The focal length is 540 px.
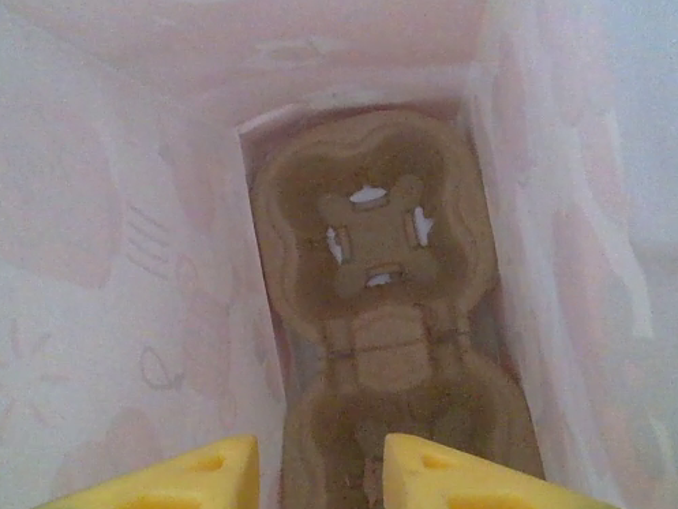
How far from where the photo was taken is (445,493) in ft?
0.230

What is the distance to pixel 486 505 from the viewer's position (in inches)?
2.81

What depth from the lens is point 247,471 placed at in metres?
0.078

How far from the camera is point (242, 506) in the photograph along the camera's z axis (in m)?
0.075

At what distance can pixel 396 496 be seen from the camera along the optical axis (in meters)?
0.081

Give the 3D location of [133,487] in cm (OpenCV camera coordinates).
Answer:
(-2.8, 3.1, 7.0)

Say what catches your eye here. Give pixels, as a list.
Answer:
- cardboard cup carrier [375, 228]

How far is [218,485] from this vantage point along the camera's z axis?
0.071 m

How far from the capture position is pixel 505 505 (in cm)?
7.1

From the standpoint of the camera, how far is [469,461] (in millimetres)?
79
